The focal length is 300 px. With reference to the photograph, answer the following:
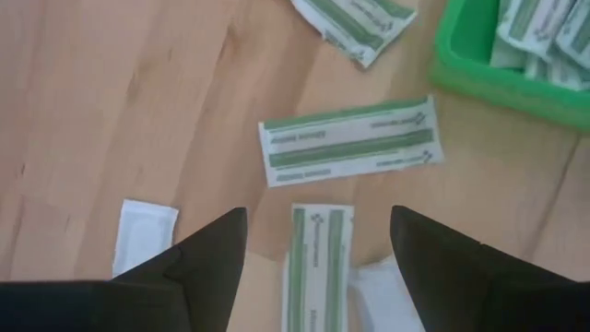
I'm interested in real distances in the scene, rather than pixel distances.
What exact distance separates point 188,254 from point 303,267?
0.331 feet

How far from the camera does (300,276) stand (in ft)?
0.520

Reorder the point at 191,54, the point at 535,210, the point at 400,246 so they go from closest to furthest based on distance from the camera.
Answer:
the point at 400,246, the point at 535,210, the point at 191,54

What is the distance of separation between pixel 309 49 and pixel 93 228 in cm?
15.9

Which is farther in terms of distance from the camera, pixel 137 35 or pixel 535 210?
pixel 137 35

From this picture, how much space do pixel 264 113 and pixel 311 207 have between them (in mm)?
56

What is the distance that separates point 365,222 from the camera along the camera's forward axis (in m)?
0.155

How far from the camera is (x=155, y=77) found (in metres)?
0.169

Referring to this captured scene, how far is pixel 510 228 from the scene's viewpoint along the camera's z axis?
14.6 cm

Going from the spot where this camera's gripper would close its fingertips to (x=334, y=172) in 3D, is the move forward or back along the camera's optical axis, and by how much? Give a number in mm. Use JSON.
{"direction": "forward", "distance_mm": 47}

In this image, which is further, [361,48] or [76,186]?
[76,186]

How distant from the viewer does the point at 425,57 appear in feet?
0.495

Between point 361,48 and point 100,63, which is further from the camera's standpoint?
point 100,63

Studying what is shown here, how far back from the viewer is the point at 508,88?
0.100 m

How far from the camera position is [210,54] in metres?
0.166

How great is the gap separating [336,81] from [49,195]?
7.07 inches

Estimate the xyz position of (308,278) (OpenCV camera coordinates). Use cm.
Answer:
(0.8, 5.8, 15.8)

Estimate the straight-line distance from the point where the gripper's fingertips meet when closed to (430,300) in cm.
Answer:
4.2

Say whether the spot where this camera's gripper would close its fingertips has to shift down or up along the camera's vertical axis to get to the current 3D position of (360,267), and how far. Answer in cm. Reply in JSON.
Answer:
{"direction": "down", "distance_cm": 3.3}

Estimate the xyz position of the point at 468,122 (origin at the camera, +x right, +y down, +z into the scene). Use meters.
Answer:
(0.087, -0.023, 0.148)

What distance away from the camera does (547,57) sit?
131 mm

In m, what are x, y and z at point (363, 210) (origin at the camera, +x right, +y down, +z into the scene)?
(0.036, 0.022, 0.155)

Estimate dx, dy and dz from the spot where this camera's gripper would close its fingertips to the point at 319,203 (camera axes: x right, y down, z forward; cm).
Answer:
(0.3, 0.0, 4.8)

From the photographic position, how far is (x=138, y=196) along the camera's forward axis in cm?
17.0

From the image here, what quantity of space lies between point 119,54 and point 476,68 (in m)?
0.180

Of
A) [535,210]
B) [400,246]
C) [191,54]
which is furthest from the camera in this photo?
[191,54]

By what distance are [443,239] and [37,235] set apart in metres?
0.217
